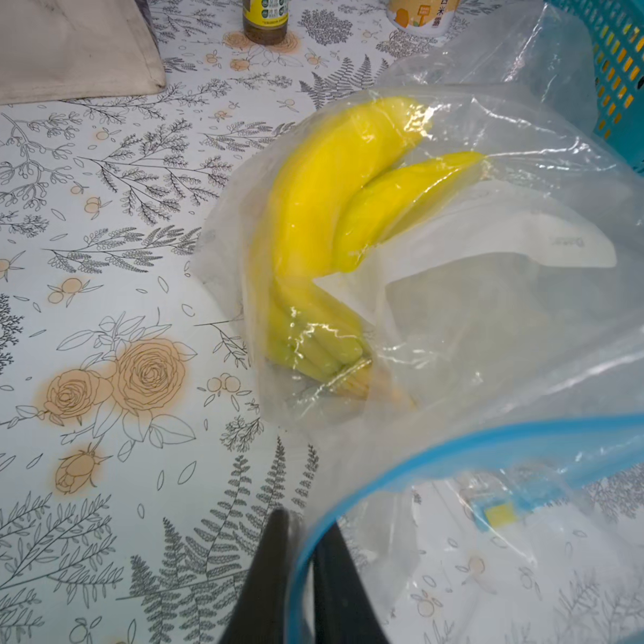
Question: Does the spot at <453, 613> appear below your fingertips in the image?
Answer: yes

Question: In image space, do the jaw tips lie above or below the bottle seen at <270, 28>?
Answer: below

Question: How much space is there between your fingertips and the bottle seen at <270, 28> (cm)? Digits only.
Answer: 40.1

